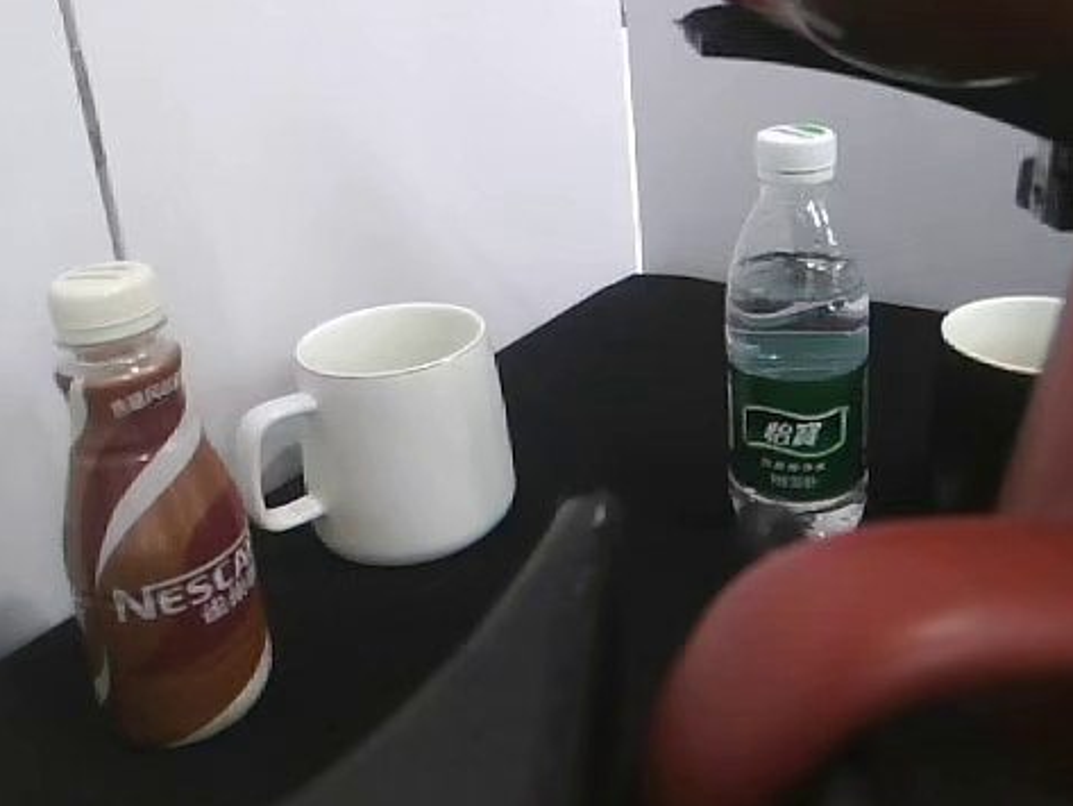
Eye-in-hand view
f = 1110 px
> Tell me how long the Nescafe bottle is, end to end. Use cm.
16.3 cm.
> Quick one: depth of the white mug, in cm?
46.4 cm.
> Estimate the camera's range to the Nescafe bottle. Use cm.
36.0 cm.
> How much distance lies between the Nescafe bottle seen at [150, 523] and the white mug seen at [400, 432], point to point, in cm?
11.9 cm.
